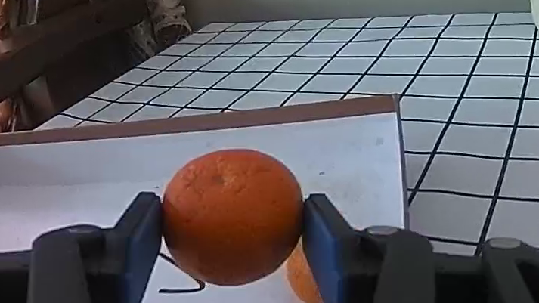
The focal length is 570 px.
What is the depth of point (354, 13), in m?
0.680
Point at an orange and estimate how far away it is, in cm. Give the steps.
Position in the image: (231, 205)
Edges: (232, 149), (232, 285)
Span in pixels = 285 − 149 = 136 px
Real span ≈ 3.3 cm
Distance from the camera = focal length × real span / span in pixels = 570 × 3.3 / 136 = 13.8 cm
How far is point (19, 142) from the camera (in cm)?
40.5
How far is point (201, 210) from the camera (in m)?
0.127
